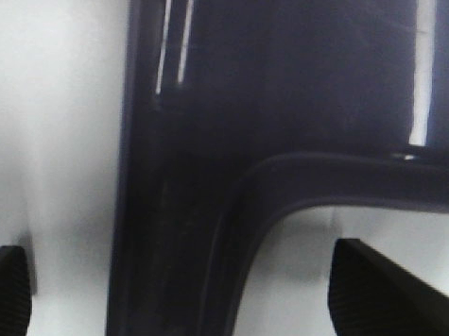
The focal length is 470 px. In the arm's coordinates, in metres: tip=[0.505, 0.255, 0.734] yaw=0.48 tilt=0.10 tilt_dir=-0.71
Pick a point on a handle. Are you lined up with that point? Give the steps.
Handle: pixel (170, 277)
Going straight down, the gripper lands at: (176, 272)
Gap right in the picture ≈ -0.001 m
Gap up in the picture ≈ -0.003 m
Picture right, in the arm's axes = (cos(yaw), sin(yaw)) = (cos(0.48), sin(0.48)) = (0.887, 0.462)
Picture up, in the arm's axes = (-sin(yaw), cos(yaw)) = (-0.462, 0.887)
Move = gap right * picture right + gap up * picture up = -0.001 * (0.887, 0.462) + (-0.003) * (-0.462, 0.887) = (0.000, -0.003) m
Target = tip + move = (0.505, 0.255) + (0.000, -0.003) = (0.505, 0.252) m
Distance to move = sqrt(0.000^2 + (-0.003)^2) = 0.003 m
Lined up (within 0.02 m)? 0.003 < 0.02, so yes
